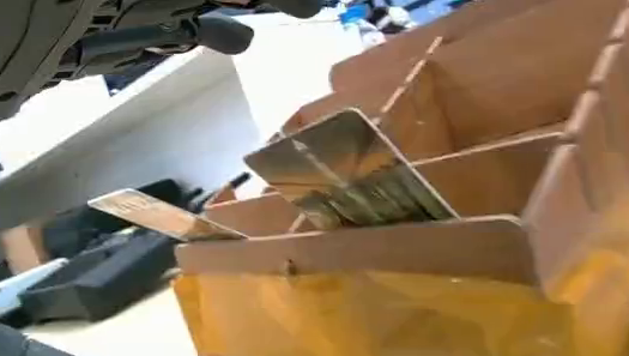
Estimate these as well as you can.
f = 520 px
which is deeper the spot at x=115, y=180 or the spot at x=249, y=142
A: the spot at x=115, y=180 B: the spot at x=249, y=142
Answer: A
Please determine how far apart the spot at x=285, y=108 and the spot at x=173, y=219 are.
A: 360 mm B: 68 mm C: 207 mm D: 119 mm
Answer: A
Depth reading at the spot at x=357, y=350?
A: 102 mm B: 179 mm
Answer: B
Which is at less depth: the spot at x=561, y=282 or the spot at x=285, y=108?
A: the spot at x=285, y=108 B: the spot at x=561, y=282
Answer: B
Which would the camera see as farther away: the spot at x=173, y=219 or the spot at x=279, y=176?
A: the spot at x=279, y=176 B: the spot at x=173, y=219
Answer: B
